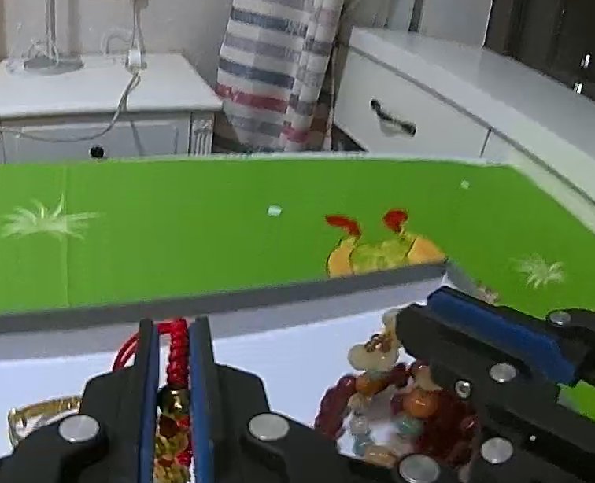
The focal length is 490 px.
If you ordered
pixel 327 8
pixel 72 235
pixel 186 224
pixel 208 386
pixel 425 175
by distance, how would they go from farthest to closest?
pixel 327 8 > pixel 425 175 > pixel 186 224 > pixel 72 235 > pixel 208 386

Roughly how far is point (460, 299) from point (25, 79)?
44.32 inches

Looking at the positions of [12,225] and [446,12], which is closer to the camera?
[12,225]

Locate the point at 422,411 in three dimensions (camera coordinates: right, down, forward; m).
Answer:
(0.057, 0.073, 0.199)

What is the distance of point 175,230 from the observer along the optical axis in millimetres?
321

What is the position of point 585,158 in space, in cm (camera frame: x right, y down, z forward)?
(32.6, -8.2, 46.4)

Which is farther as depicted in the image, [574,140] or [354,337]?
[574,140]

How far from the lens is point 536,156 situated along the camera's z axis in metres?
0.530

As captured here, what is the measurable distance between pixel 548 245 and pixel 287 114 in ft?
2.136

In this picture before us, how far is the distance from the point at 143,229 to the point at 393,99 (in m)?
0.585

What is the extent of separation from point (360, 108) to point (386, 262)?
1.940 feet

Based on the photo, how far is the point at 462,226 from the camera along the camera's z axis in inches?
16.02

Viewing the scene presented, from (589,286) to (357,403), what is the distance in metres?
0.278

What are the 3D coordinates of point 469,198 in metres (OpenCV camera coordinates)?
(0.170, -0.039, 0.454)

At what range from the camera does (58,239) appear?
28.7cm

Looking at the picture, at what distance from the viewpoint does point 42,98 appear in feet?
2.864

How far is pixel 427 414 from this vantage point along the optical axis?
7.83 inches

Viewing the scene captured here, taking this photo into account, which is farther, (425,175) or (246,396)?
(425,175)

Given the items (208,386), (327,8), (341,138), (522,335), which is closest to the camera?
(208,386)

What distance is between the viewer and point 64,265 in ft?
0.882

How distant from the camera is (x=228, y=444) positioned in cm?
7.9

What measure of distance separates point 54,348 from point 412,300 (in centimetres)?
20.9

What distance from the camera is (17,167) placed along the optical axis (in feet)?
1.130
